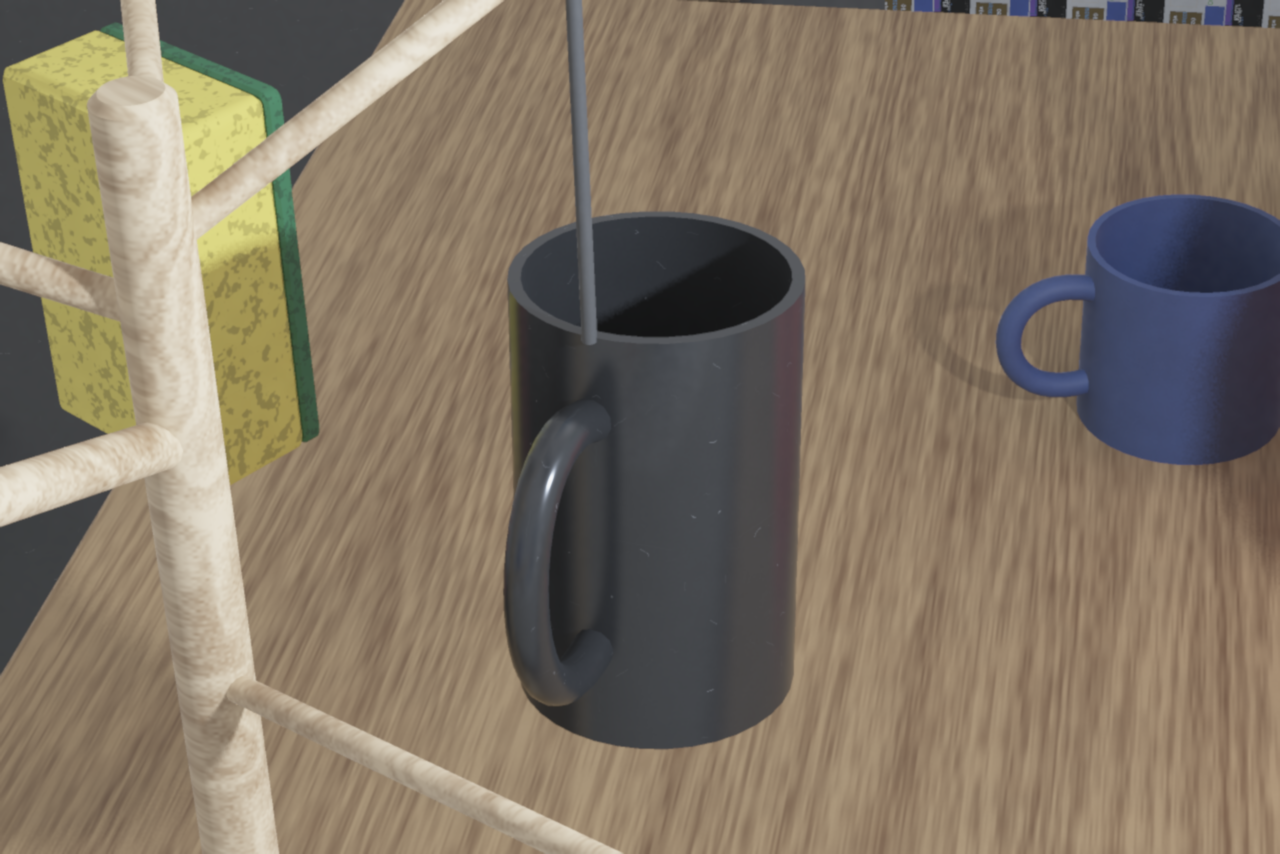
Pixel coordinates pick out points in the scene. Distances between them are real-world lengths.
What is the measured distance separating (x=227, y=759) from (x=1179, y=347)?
54.3cm

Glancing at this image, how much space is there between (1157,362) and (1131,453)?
1.75 inches

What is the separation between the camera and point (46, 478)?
1.678ft

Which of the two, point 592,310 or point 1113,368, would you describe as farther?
point 1113,368

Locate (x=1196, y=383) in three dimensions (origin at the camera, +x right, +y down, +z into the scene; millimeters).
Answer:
(212, -17, 1047)

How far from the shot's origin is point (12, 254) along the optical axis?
0.539m

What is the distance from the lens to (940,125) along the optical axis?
1316mm

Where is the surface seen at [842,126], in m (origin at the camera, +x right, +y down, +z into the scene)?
(0.097, -0.144, 1.319)

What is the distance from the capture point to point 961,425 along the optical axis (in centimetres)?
109.6

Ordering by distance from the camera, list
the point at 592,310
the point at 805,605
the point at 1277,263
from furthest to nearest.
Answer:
the point at 1277,263 > the point at 805,605 > the point at 592,310

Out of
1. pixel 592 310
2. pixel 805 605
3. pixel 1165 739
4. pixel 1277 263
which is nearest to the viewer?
pixel 592 310

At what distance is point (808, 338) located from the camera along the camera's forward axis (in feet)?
3.791

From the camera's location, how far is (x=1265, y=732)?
93.1 cm

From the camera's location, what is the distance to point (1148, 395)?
3.465 feet

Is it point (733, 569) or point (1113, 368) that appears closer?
point (733, 569)

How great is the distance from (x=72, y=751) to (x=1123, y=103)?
636 mm

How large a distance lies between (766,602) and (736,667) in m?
0.017

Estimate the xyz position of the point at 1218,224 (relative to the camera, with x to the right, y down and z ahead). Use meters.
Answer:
(0.230, -0.080, 1.094)

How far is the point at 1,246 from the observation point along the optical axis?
0.540 meters

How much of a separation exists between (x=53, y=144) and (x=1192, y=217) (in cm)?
51.1

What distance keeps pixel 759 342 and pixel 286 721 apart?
0.432 ft

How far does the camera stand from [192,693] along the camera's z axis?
1.921ft
